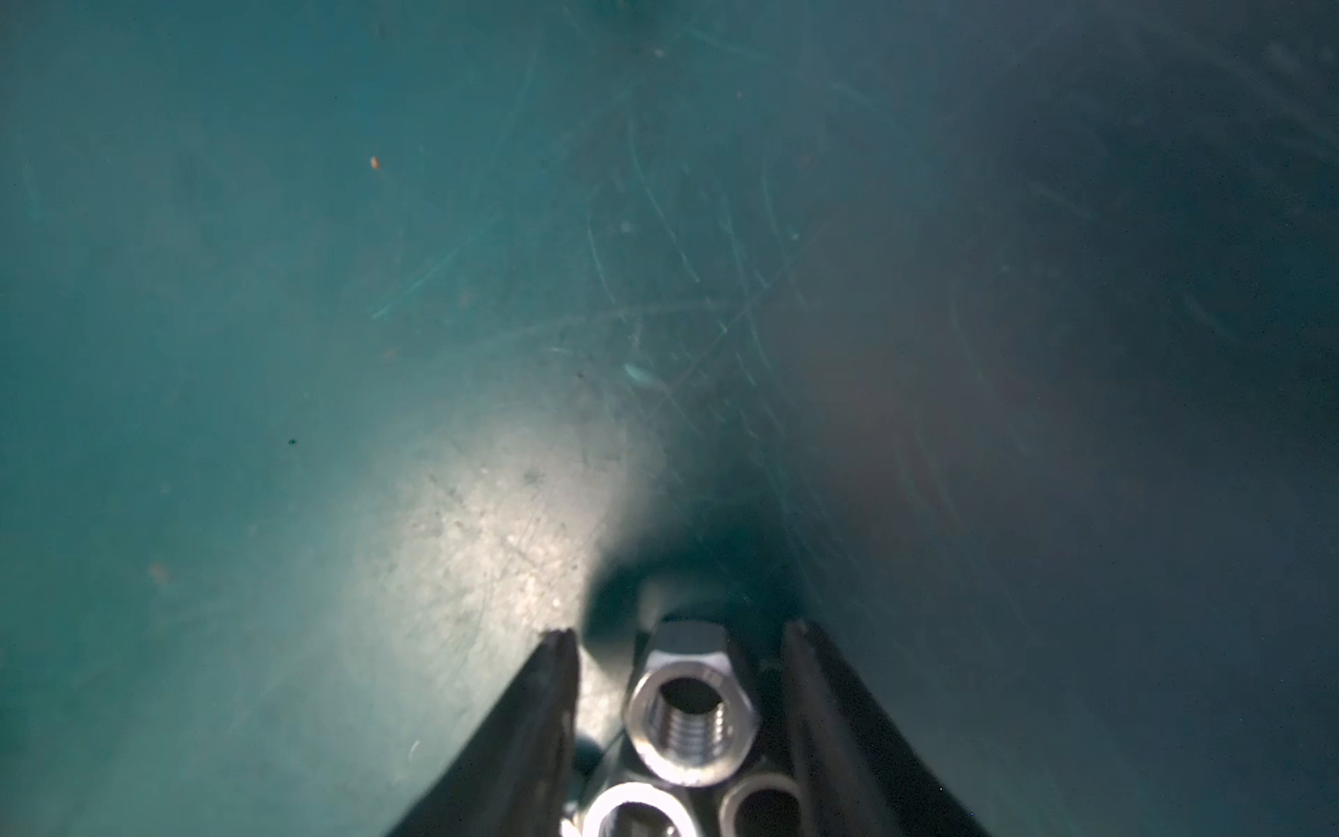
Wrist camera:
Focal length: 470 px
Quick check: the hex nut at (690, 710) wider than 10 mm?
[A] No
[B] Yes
[B] Yes
